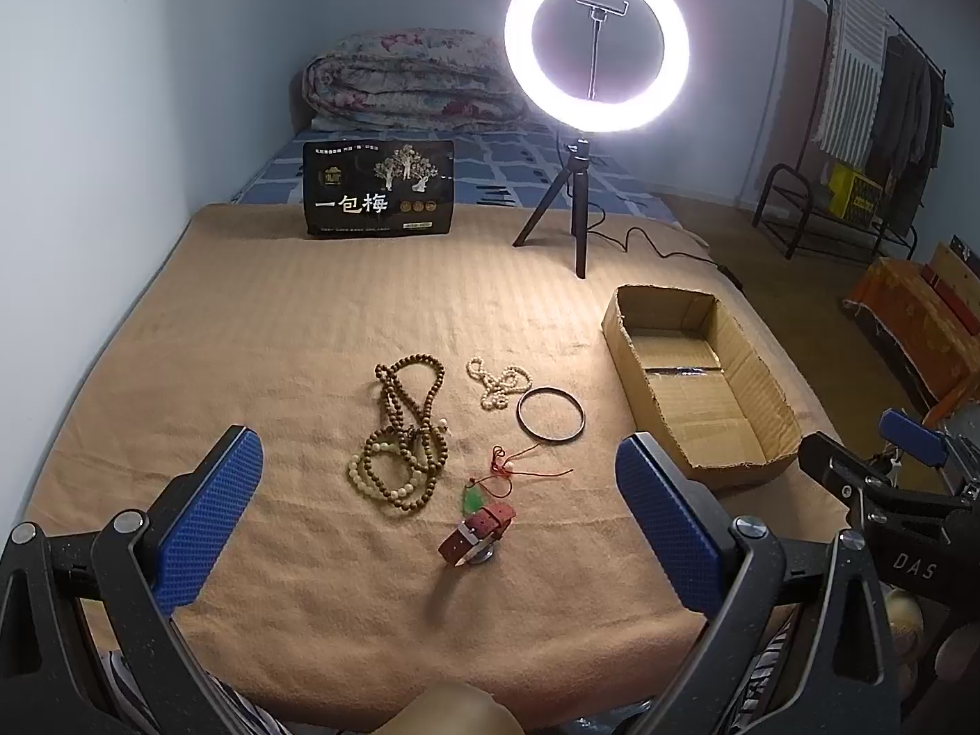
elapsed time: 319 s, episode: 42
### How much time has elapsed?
The elapsed time is 319 s.

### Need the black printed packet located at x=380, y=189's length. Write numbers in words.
Twenty-four centimetres.

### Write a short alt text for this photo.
Jewellery and a cardboard box laid out on a bed under a ring light.

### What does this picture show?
Two gripper jaws with blue pads reach over a bed where bead strings, a bangle and other small accessories lie near an open cardboard box and a lit ring light.

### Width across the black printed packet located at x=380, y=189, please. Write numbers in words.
Fifteen centimetres.

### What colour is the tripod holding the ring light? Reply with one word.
Black

